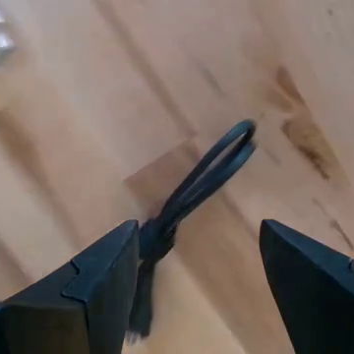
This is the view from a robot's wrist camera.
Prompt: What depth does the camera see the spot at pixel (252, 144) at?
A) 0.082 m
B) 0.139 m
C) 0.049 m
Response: B

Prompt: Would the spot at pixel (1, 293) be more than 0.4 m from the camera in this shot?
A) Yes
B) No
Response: B

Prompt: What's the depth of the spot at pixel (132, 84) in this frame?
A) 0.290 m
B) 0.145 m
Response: B

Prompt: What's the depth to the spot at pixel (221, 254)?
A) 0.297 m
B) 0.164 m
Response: B

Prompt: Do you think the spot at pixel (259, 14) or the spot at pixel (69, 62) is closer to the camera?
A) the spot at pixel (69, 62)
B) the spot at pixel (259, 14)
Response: B

